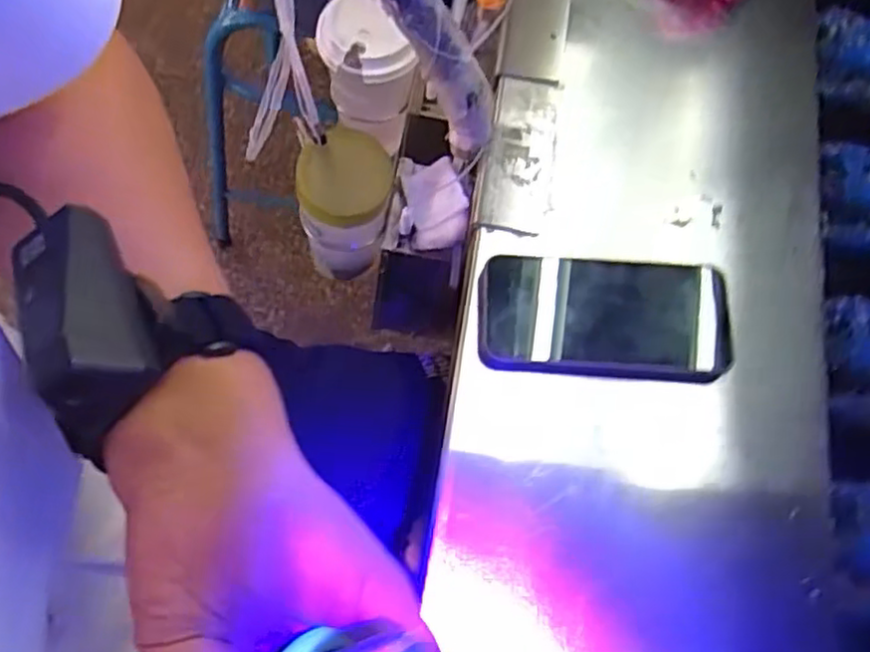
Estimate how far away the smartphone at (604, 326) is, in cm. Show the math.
Edge pixels: (477, 312), (729, 326)
Physical size across the view ≈ 16.7 cm
Size in the image = √((729 - 477)² + (326 - 312)²) = 252 px
Focal length ≈ 690 px
Distance = focal length × physical size / size in the image = 690 × 16.7 / 252 = 45.7 cm
